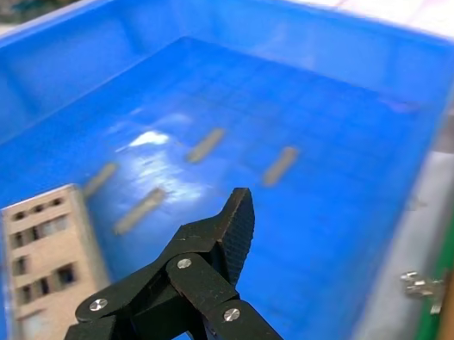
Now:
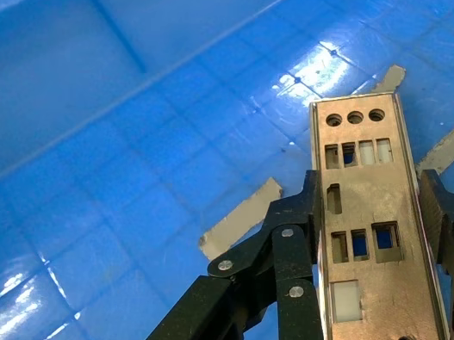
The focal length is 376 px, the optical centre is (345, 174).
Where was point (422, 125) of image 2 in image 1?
[127, 196]
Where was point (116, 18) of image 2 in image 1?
out of view
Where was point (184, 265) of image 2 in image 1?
out of view
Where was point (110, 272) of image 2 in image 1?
out of view
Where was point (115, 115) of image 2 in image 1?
out of view
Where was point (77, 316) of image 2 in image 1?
out of view
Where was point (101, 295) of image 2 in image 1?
out of view
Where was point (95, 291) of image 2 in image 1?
out of view
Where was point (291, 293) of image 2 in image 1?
on the gripper
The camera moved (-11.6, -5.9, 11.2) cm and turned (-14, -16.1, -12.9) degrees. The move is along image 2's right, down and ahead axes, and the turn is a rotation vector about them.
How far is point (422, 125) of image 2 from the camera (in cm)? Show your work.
Same point in image 1: (127, 196)
Lens distortion: small
Corrected for the turn = (127, 196) rotated by (14, 16.1, 12.9) degrees = (257, 72)
Disparity in x = 257 − 422 = -165 px
Pixels from centre = 257 − 345 = -88 px
Depth = (focal length × move right − pixels from centre × move ahead) ÷ disparity = (376 × (-11.6) − (-88) × 11.2) ÷ (-165) = (-4361.6 − (-985.6)) ÷ (-165) = -3376 ÷ (-165) = 20.5 cm
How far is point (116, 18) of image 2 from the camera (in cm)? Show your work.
Same point in image 1: out of view, so can't triangulate
Depth by eye ≈ 19.6 cm
